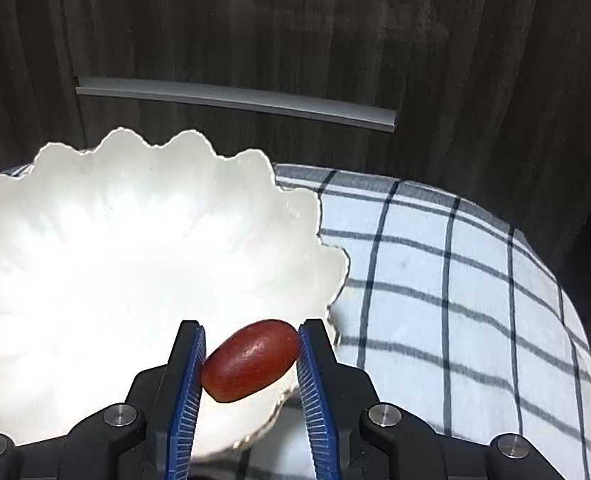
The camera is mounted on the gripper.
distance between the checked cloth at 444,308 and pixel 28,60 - 32.9 inches
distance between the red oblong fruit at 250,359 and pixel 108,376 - 7.3 inches
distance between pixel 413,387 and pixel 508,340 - 3.5 inches
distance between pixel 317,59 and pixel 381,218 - 14.0 inches
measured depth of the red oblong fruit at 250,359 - 4.3 inches
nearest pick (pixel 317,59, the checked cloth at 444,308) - the checked cloth at 444,308
